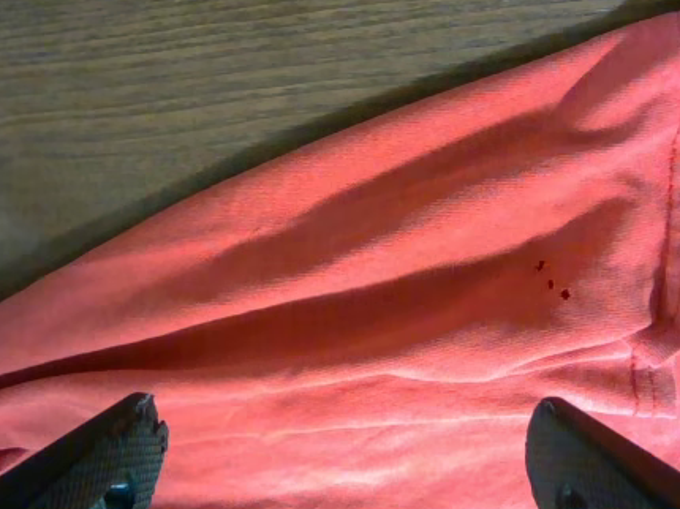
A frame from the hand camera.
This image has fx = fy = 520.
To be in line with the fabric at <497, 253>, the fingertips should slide 6 centimeters to the right.
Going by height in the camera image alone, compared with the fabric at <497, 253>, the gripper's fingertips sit lower.
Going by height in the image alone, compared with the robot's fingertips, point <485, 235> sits higher.
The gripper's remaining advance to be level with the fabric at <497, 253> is 10 centimeters.
